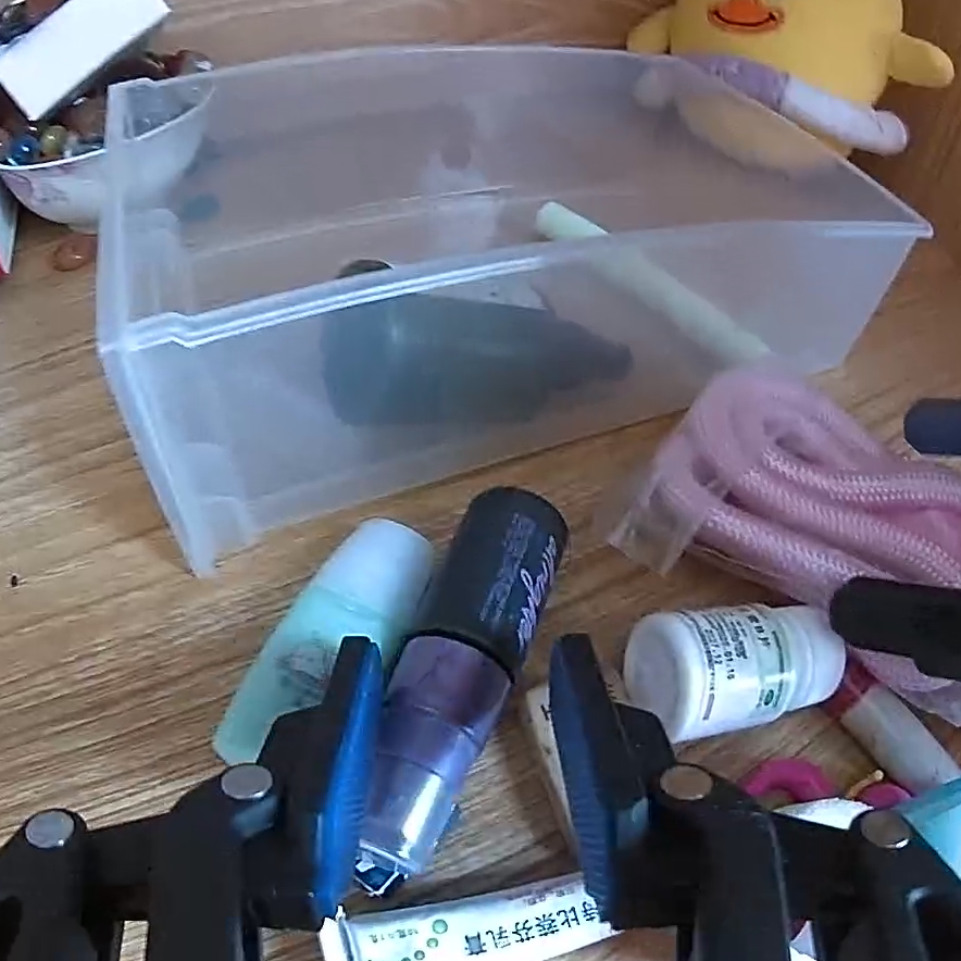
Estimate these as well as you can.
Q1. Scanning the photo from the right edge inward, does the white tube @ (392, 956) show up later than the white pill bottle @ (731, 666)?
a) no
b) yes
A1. b)

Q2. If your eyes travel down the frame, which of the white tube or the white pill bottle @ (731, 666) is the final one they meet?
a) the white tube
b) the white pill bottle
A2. a)

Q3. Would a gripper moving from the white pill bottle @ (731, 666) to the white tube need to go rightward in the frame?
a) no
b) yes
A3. a)

